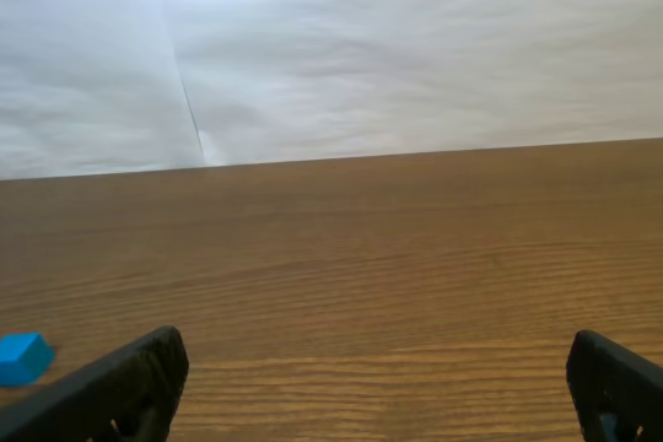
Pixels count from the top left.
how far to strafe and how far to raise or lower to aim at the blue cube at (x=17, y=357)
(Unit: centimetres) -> You'd go 26.2 centimeters left and 14.9 centimeters down.
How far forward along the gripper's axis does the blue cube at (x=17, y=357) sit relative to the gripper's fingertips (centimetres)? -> Close to 13.2 centimeters.
